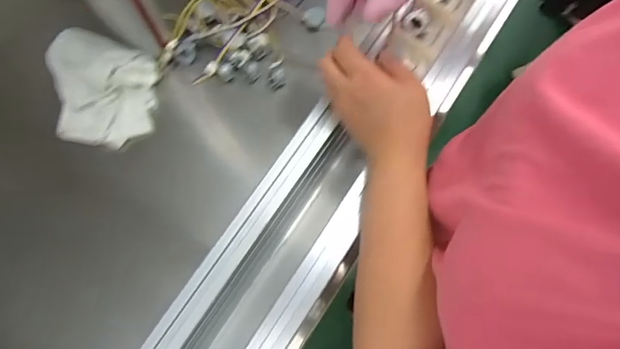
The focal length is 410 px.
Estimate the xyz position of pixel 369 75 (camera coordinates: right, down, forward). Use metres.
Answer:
(0.050, -0.084, 0.349)

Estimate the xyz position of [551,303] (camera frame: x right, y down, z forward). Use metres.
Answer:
(0.107, 0.057, 0.183)

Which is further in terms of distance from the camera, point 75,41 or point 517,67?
point 517,67

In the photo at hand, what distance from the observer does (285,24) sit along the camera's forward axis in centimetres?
57.2

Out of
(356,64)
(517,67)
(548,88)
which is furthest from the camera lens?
(517,67)

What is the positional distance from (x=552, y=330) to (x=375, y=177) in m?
0.208

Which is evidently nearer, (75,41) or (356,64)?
(356,64)

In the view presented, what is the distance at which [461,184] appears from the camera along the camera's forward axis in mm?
310

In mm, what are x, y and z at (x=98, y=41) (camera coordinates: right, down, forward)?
(-277, -173, 540)

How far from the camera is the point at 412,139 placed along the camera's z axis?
35.9 centimetres

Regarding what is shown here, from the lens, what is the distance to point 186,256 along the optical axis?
1072mm

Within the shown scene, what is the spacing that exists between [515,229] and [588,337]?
65mm

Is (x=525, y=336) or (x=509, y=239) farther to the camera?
(x=509, y=239)

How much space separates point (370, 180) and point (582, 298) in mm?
213

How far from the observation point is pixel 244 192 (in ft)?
3.622

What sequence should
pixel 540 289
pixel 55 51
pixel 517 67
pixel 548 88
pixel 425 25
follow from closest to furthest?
1. pixel 540 289
2. pixel 548 88
3. pixel 425 25
4. pixel 55 51
5. pixel 517 67

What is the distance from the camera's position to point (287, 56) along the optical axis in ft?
1.862

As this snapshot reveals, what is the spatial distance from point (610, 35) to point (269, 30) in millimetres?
407

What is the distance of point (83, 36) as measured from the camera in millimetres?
538

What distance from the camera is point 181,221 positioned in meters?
1.064

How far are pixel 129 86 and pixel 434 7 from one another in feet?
1.238

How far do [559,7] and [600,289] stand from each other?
1.446 m

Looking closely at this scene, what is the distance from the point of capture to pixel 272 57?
1.875ft
